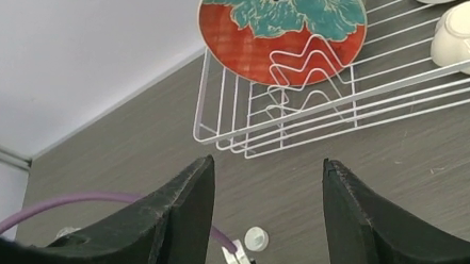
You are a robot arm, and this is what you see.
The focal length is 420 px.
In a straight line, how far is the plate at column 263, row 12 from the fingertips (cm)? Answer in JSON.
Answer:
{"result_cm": 42}
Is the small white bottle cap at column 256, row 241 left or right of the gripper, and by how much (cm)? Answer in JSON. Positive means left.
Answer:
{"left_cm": 2}
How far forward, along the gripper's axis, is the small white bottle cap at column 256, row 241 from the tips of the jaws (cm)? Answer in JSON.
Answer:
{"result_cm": 14}
